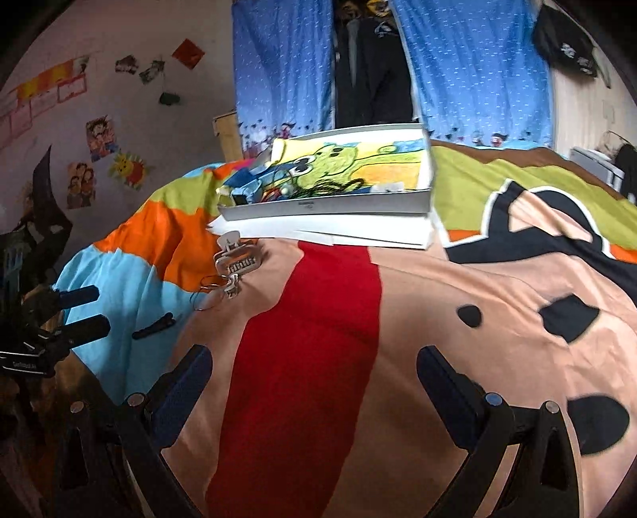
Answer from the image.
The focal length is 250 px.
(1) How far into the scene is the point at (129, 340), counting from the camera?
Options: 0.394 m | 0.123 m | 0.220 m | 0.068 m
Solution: 0.220 m
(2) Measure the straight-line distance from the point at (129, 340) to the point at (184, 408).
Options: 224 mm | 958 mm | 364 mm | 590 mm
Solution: 224 mm
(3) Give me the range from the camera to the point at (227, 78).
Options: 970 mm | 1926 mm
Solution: 1926 mm
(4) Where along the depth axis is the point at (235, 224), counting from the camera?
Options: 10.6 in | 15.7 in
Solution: 15.7 in
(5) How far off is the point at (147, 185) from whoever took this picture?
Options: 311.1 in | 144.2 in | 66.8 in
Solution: 66.8 in
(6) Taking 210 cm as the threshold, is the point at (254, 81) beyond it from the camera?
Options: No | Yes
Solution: No
